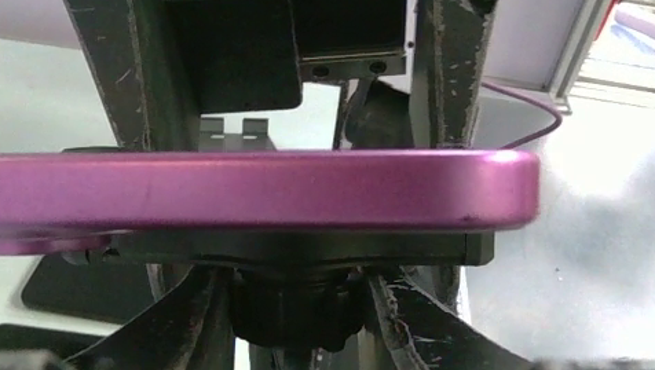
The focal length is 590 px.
A string stretched from the point at (134, 40) to the point at (500, 304) would measure 47cm.
The estimated depth of the point at (114, 91) from the camera is 15cm.
A string stretched from the point at (582, 116) to the point at (654, 295) would measure 32cm.
For the point at (134, 40) versus the point at (500, 304), closer to the camera is the point at (134, 40).
